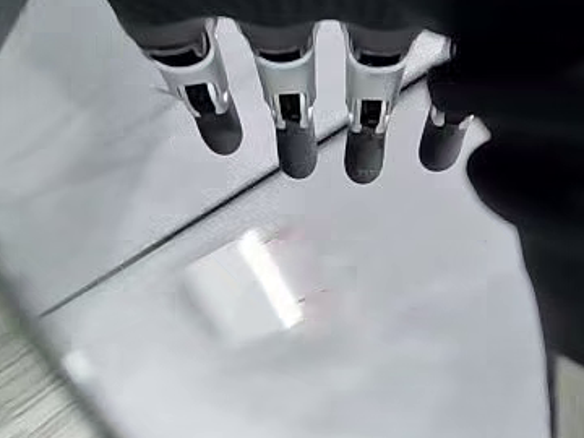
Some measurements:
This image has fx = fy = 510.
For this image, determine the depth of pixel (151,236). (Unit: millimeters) Looks like 503 millimeters.
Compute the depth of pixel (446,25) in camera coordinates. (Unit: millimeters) I'd say 65 millimeters.
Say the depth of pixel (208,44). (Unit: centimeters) Looks like 12.3 centimeters.
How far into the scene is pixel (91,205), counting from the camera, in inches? Pixel (91,205) sits about 20.9 inches away.
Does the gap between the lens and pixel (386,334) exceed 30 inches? No
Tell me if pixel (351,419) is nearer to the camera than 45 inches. Yes
